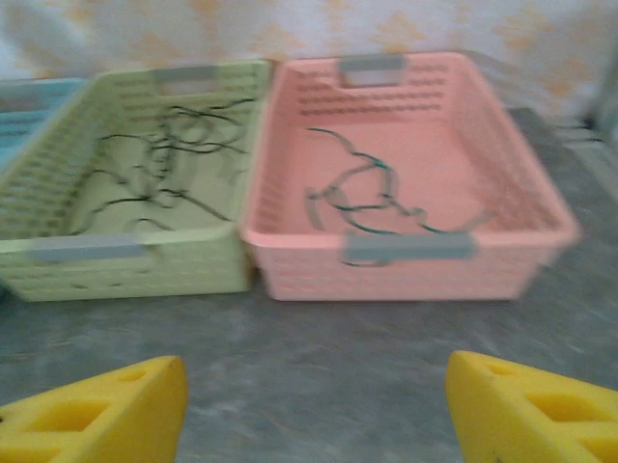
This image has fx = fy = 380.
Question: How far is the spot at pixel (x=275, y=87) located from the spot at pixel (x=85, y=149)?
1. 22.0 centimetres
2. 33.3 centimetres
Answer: 1

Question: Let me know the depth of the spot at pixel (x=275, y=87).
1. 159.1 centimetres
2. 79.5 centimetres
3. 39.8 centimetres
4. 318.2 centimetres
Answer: 3

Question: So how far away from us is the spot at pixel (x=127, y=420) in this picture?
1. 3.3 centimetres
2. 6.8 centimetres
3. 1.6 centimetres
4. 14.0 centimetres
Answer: 2

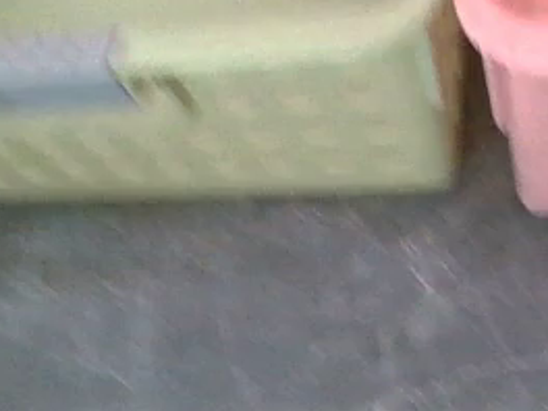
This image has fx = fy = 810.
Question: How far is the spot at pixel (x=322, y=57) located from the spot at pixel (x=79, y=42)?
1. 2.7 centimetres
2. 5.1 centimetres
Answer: 2

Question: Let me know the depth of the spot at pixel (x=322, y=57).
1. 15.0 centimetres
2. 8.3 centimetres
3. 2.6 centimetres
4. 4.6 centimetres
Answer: 1

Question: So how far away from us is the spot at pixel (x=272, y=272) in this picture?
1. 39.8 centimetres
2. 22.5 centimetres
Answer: 2

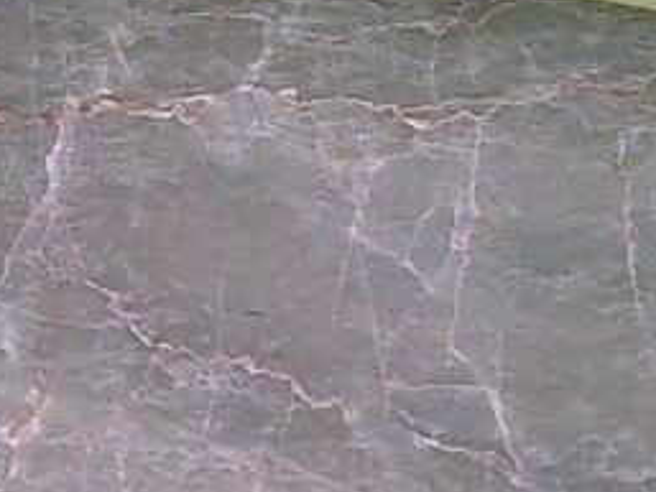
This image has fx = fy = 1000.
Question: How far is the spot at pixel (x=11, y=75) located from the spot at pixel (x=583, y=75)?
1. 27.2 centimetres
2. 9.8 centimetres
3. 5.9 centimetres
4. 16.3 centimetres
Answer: 2

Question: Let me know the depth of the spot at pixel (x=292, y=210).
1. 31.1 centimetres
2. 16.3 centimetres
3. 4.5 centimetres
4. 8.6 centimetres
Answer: 2

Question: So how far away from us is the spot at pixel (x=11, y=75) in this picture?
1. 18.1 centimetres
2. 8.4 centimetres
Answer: 1

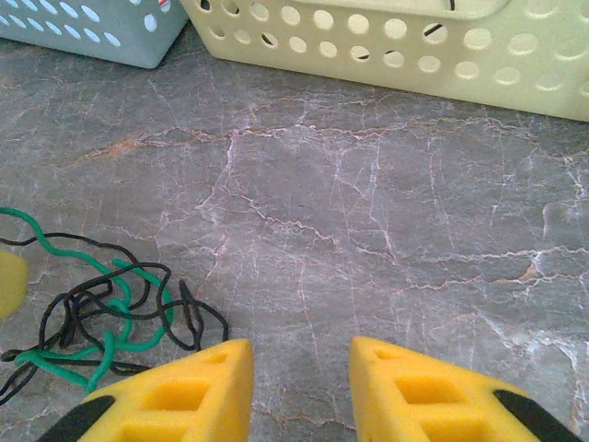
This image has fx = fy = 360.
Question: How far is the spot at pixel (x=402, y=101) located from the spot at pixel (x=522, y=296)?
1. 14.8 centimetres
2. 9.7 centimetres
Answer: 2

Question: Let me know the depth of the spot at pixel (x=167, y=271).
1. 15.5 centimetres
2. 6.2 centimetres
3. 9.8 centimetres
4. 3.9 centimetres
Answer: 1

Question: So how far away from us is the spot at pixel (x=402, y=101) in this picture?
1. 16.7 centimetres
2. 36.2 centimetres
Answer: 1

